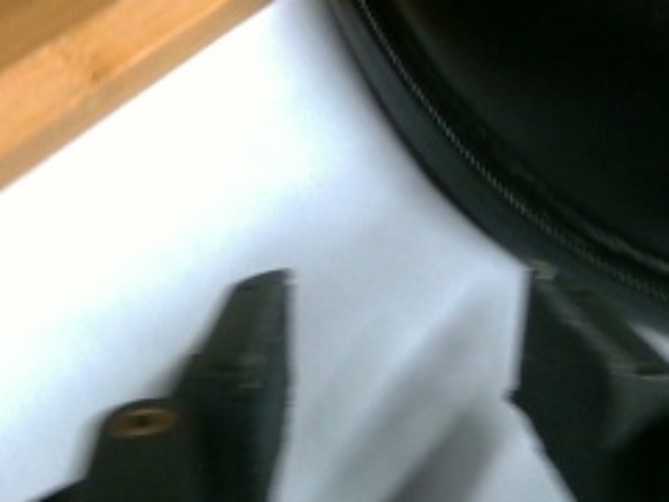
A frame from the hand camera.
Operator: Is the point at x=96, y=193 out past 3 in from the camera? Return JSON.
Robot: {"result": true}
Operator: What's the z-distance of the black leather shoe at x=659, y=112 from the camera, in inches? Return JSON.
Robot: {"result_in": 5}
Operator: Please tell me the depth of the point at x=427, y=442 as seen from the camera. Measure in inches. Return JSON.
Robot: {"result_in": 5}
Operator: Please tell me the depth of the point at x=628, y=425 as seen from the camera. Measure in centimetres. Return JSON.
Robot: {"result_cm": 7}
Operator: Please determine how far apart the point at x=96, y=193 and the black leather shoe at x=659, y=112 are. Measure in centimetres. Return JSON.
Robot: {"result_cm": 13}
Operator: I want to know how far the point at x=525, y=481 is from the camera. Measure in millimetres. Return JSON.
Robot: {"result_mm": 117}
